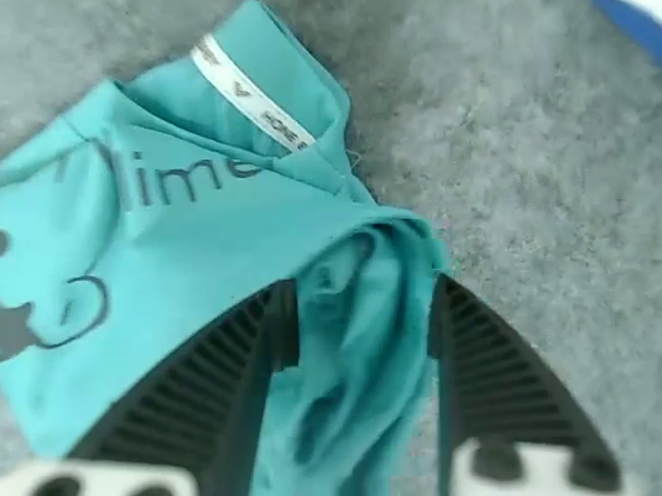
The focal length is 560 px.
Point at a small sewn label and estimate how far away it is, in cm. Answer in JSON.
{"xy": [229, 81], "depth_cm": 17.8}
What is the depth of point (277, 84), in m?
0.178
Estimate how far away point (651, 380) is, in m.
0.206
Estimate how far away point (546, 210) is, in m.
0.205
